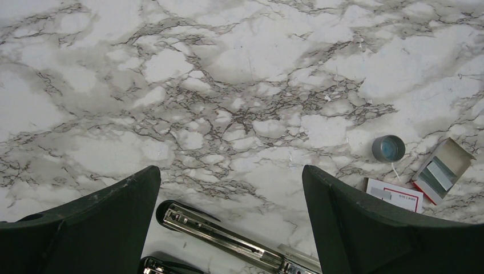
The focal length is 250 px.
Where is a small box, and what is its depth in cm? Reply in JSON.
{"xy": [446, 165], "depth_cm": 29.8}
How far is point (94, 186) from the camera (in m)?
0.275
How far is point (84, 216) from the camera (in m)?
0.076
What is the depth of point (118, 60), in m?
0.297
